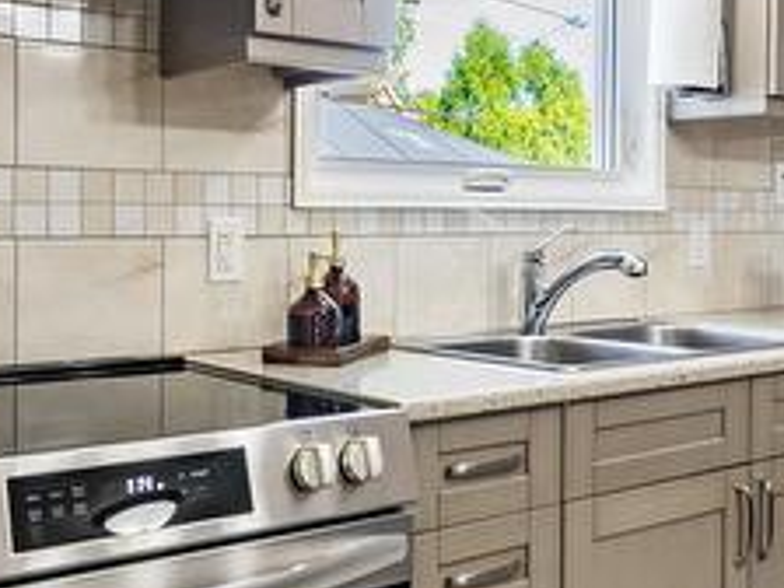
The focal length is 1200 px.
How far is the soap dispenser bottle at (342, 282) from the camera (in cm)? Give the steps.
Opposite edges: (330, 233), (359, 340)
Actual size ≈ 19.9 cm
Apparent size = √((359 − 330)² + (340 − 233)²) = 111 px
Depth = focal length × actual size / apparent size = 1200 × 19.9 / 111 = 215.1 cm
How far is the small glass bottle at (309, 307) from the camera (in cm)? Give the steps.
Opposite edges: (313, 252), (312, 351)
Actual size ≈ 17.2 cm
Apparent size = √((313 − 312)² + (351 − 252)²) = 99 px
Depth = focal length × actual size / apparent size = 1200 × 17.2 / 99 = 208.5 cm
